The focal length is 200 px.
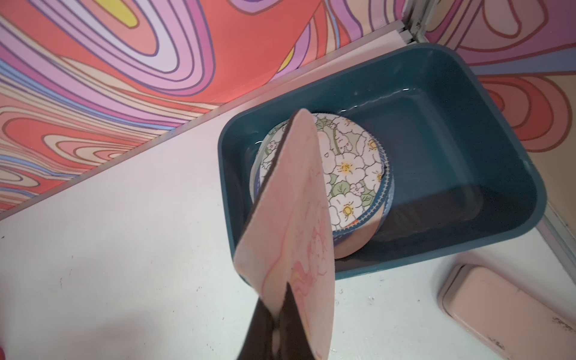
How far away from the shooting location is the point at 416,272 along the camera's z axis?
10.75 inches

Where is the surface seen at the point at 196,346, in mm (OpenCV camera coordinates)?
(-128, 244, 316)

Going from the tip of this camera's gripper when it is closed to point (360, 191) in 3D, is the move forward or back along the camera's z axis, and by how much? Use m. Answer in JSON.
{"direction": "forward", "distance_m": 0.184}

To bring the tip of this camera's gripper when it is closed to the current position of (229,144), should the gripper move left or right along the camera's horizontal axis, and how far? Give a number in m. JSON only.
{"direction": "left", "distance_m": 0.082}

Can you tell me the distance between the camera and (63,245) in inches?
17.34

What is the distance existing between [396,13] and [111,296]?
2.420 ft

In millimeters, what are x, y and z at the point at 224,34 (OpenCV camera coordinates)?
(-91, -226, 338)

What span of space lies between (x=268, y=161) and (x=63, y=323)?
1.615 ft

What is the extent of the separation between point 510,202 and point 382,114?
188 millimetres

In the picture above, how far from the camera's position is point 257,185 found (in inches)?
13.33

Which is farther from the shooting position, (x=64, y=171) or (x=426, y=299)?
(x=64, y=171)

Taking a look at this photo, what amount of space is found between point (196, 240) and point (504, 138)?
1.478 ft

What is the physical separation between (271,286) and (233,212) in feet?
0.753

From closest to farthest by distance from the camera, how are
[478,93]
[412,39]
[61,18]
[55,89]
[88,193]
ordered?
[478,93]
[61,18]
[55,89]
[412,39]
[88,193]

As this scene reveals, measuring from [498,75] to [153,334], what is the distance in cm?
65.8

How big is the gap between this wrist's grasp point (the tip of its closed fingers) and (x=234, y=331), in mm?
278

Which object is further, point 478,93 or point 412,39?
point 412,39

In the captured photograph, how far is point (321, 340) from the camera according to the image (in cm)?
10.5

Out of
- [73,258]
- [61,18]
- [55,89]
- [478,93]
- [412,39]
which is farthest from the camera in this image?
[73,258]

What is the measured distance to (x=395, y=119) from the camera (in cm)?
32.8

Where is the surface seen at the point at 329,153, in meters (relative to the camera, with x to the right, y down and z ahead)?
(0.076, -0.037, 0.304)

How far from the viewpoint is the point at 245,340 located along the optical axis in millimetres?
63

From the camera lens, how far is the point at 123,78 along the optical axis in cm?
35.2

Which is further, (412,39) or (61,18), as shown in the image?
(412,39)

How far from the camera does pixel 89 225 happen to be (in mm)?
438

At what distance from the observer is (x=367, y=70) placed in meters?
0.297

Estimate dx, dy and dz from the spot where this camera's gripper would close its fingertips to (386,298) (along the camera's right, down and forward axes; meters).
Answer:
(0.145, 0.100, 0.178)
